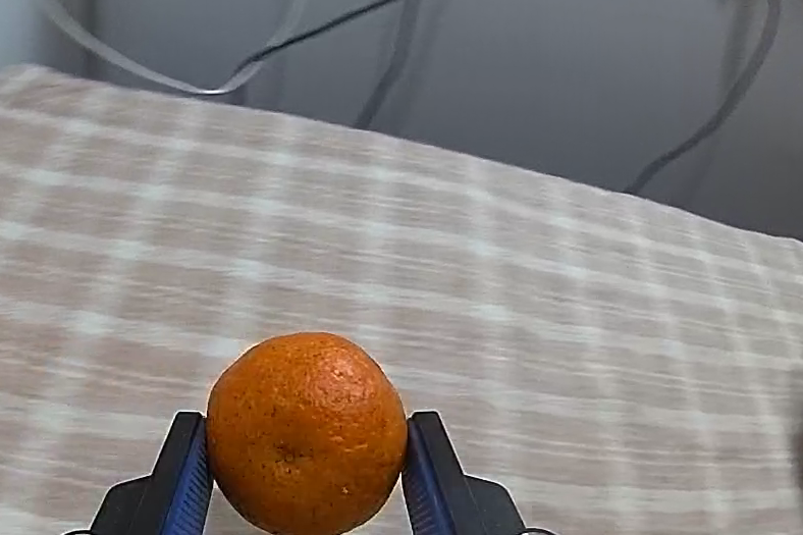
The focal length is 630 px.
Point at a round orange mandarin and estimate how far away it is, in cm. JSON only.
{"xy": [308, 435], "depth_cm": 10.4}
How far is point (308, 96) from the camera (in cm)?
48.4
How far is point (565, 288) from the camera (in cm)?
26.2
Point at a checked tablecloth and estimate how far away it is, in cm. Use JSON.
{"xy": [15, 306], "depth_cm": 20.3}
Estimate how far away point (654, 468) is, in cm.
20.0
